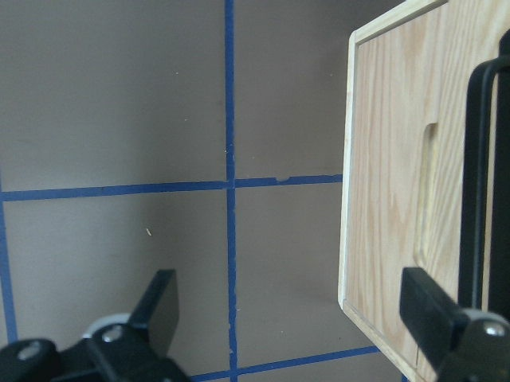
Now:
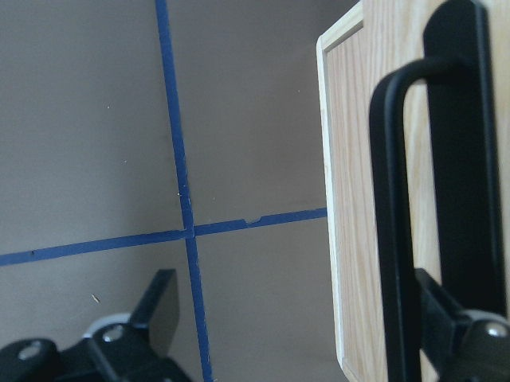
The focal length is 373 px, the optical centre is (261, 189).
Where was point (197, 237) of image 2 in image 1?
[236, 189]
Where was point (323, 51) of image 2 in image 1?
[356, 44]
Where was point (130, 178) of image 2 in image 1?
[187, 134]
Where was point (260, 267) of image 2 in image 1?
[285, 218]
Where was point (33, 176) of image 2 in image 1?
[108, 124]
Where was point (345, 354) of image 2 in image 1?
[346, 294]
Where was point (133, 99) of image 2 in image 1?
[196, 68]
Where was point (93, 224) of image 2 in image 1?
[153, 169]
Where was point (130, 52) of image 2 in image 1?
[198, 28]
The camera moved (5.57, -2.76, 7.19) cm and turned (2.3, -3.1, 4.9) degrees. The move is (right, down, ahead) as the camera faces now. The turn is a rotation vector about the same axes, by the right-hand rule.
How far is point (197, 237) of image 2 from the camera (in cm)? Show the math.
Same point in image 1: (236, 189)
Lens distortion: small
With the camera's turn undone = (236, 189) rotated by (-2.3, 3.1, -4.9) degrees = (257, 205)
Shift in x = 257 - 197 = 60 px
Pixels from centre = 257 - 261 = -4 px
Depth = (focal length × move right - pixels from centre × move ahead) / shift = (373 × 5.57 - (-4) × 7.19) / 60 = (2077.61 - (-28.76)) / 60 = 2106.37 / 60 = 35.1 cm
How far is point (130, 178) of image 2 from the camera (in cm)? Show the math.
Same point in image 1: (187, 134)
Lens distortion: small
With the camera's turn undone = (187, 134) rotated by (-2.3, 3.1, -4.9) degrees = (204, 155)
Shift in x = 204 - 130 = 74 px
Pixels from centre = 204 - 261 = -57 px
Depth = (focal length × move right - pixels from centre × move ahead) / shift = (373 × 5.57 - (-57) × 7.19) / 74 = (2077.61 - (-409.83)) / 74 = 2487.44 / 74 = 33.6 cm
